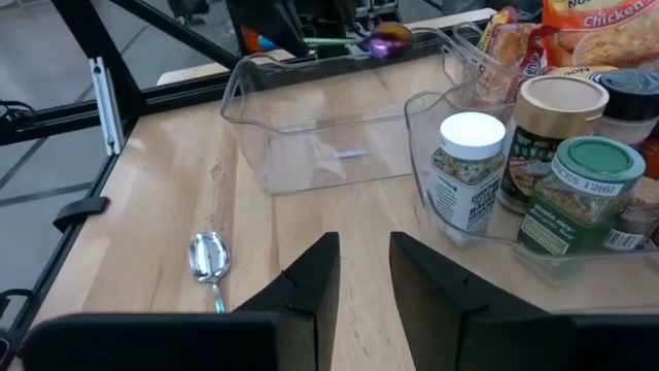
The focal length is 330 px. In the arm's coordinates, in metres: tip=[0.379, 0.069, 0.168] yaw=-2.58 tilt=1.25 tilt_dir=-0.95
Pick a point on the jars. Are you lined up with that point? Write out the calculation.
Jars: pixel (520, 169)
Spot straight below the gripper: below the picture
Error right in the picture ≈ 0.133 m
Error up in the picture ≈ 0.156 m
Picture right, in the arm's axes = (cos(yaw), sin(yaw)) = (cos(-2.58), sin(-2.58)) = (-0.846, -0.533)
Picture up, in the arm's axes = (-sin(yaw), cos(yaw)) = (0.533, -0.846)
Move = error right · picture right + error up · picture up = 0.133 · (-0.846, -0.533) + 0.156 · (0.533, -0.846) = (-0.029, -0.203) m
Target = tip + move = (0.379, 0.069) + (-0.029, -0.203) = (0.350, -0.134) m
Length of the move = √((-0.029)² + (-0.203)²) = 0.205 m
Lined up (within 0.02 m)? 0.205 ≥ 0.02, so no
